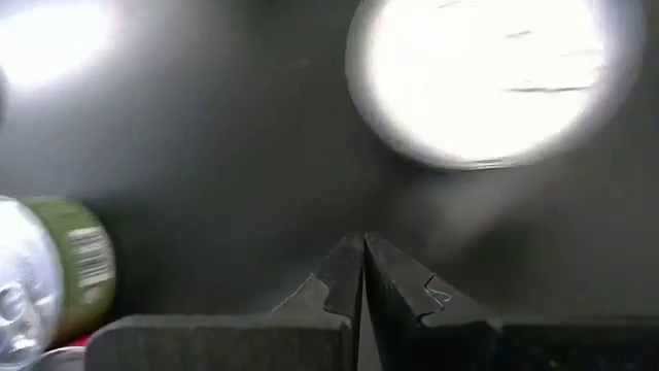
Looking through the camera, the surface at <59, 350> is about 15.8 cm away.
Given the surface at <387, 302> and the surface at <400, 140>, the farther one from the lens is the surface at <400, 140>.
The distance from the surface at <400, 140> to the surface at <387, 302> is 9.7 cm.
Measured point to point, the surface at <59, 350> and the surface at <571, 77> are 26.6 cm apart.
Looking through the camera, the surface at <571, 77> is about 14.2 cm away.
